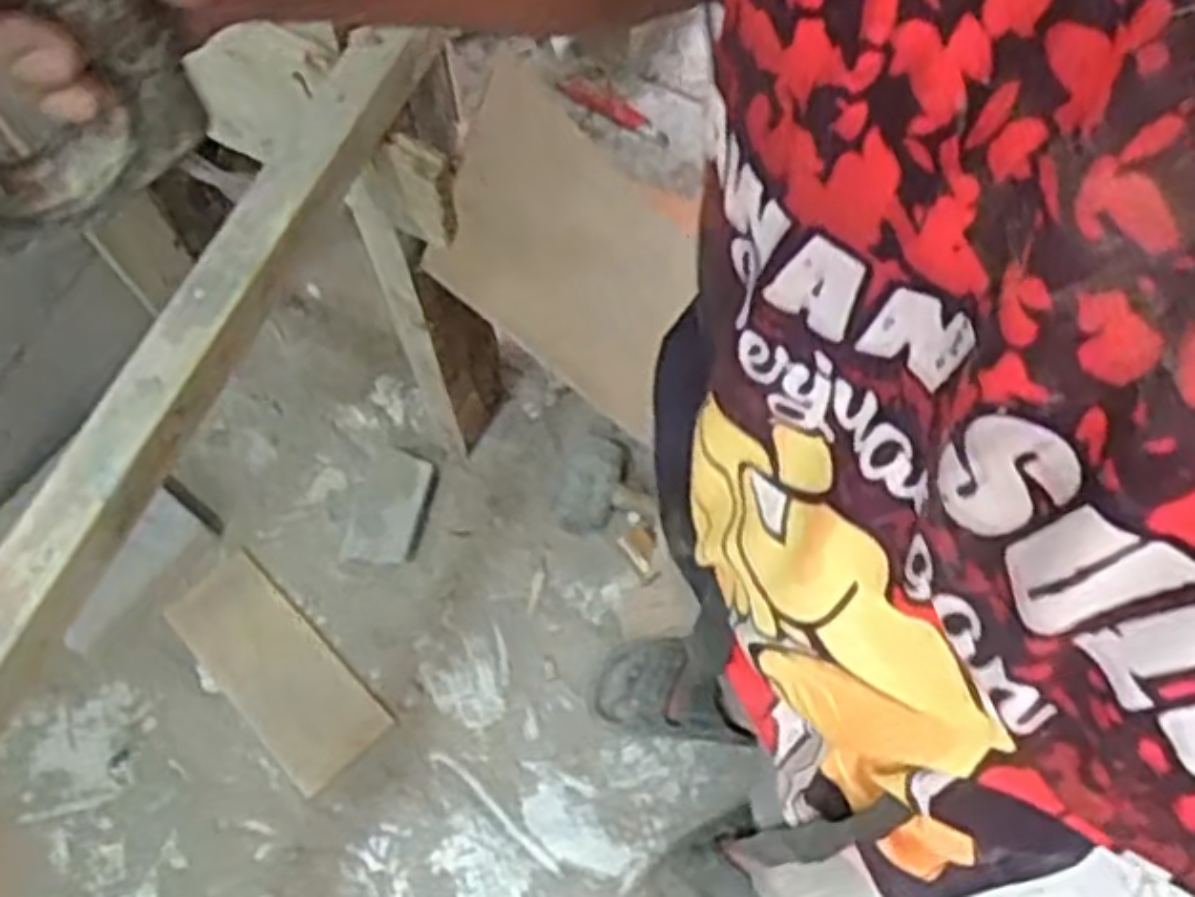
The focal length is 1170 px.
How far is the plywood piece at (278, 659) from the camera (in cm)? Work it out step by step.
Opposite edges: (196, 582), (353, 761)
Physical span ≈ 27.5 cm
Span in pixels = √((353 − 196)² + (761 − 582)²) = 238 px
Distance = focal length × physical span / span in pixels = 1170 × 27.5 / 238 = 135.2 cm
